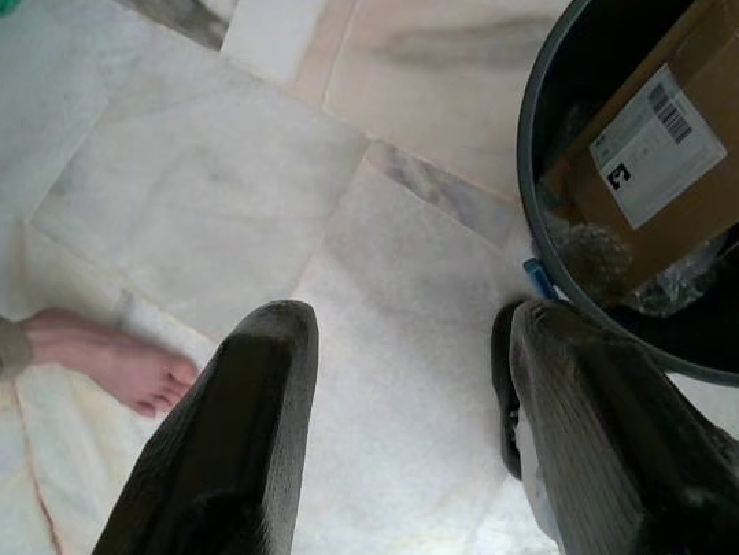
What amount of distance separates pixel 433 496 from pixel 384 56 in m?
0.516

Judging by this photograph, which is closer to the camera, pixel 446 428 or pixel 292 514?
pixel 292 514

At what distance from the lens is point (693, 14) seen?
38.2 centimetres

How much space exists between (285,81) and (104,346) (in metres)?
0.396

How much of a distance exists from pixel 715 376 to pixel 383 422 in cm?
39.5

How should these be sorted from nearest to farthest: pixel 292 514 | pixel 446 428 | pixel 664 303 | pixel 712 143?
pixel 292 514, pixel 712 143, pixel 664 303, pixel 446 428

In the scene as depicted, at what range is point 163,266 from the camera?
27.86 inches

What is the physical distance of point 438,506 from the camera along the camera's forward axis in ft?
2.078

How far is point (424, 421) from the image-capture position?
636mm

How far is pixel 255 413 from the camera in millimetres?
65

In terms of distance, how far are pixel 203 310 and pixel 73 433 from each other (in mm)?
261

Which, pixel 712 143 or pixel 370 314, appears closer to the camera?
pixel 712 143

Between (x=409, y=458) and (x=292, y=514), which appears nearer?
(x=292, y=514)

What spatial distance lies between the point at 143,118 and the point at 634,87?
57.8 centimetres

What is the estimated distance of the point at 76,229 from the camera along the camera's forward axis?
0.736m

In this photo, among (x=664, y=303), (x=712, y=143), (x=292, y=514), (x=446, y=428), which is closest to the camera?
(x=292, y=514)

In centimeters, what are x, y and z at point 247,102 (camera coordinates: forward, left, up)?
(69.2, 15.1, 21.8)

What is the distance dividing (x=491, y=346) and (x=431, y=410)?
101 millimetres

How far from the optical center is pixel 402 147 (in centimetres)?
65.5

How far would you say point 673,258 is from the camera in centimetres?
45.1

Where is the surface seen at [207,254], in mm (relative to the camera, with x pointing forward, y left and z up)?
(697, 201, 29)

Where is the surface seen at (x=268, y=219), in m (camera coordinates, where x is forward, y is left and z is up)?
(0.683, 0.123, 0.071)

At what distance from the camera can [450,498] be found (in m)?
0.630
